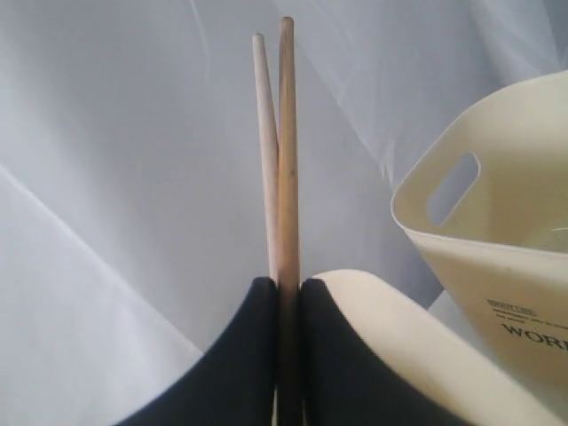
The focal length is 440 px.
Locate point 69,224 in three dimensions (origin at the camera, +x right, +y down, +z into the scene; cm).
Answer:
(-14.4, 2.1, 29.7)

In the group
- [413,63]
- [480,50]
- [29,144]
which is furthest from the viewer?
[480,50]

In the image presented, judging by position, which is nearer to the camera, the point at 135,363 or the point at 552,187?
the point at 135,363

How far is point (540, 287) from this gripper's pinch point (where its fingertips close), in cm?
16.4

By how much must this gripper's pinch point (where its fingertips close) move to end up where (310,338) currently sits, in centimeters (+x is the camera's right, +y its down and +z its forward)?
(0.4, -0.3, -3.4)

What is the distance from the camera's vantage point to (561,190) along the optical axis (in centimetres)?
36.4

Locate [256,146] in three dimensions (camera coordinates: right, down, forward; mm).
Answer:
(-22, -39, 364)

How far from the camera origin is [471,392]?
186mm

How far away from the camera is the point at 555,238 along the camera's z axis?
1.256ft

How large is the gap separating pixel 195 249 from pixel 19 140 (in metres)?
0.141

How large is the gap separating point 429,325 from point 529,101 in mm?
225

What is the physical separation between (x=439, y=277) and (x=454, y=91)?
0.267m

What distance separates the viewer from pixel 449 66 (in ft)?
1.545

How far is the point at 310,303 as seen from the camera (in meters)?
0.099

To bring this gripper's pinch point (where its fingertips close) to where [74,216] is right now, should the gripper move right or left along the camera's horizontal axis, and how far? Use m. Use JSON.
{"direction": "left", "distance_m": 0.142}

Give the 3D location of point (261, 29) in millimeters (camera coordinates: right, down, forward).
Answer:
(-17, -131, 352)

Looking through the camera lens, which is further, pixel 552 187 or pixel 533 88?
pixel 552 187

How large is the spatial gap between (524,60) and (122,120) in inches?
18.37

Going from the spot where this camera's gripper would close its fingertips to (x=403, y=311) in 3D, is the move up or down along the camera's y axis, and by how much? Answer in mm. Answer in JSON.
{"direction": "down", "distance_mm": 27}

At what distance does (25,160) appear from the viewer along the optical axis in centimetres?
28.0

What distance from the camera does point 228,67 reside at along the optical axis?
34.2 centimetres

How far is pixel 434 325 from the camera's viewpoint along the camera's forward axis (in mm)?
201

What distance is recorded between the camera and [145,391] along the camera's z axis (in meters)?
0.334

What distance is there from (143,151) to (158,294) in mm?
108

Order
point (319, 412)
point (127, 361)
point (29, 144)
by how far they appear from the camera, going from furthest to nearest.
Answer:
point (127, 361) > point (29, 144) > point (319, 412)

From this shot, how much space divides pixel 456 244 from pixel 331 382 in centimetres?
19.2
